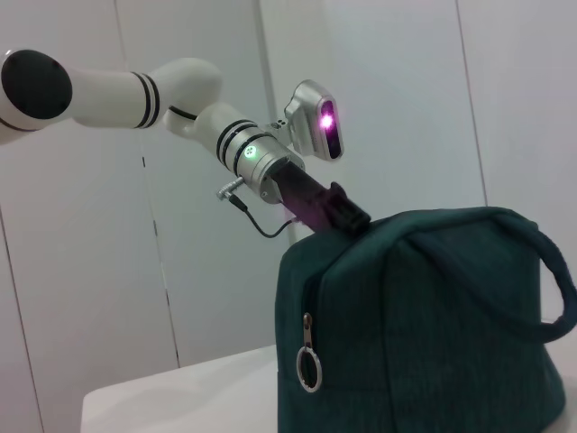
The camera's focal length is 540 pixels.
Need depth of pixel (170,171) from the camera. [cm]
Roughly 149.4 centimeters.
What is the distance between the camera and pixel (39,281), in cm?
About 146.3 centimeters from the camera.
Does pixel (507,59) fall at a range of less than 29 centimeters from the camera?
no
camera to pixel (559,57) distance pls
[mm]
Its depth is about 625 millimeters.
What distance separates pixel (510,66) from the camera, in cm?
I'd estimate 69.0 centimeters.
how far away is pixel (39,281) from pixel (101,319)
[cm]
Roughly 18.9 centimeters in a straight line.
